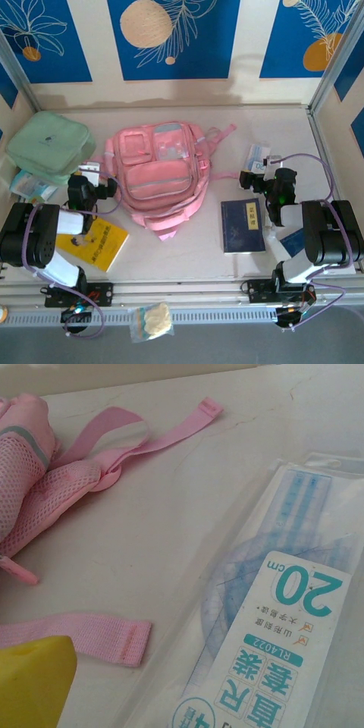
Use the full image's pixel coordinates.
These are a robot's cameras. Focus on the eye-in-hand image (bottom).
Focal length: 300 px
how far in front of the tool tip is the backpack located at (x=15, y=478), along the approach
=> Roughly 13.4 cm ahead of the tips.
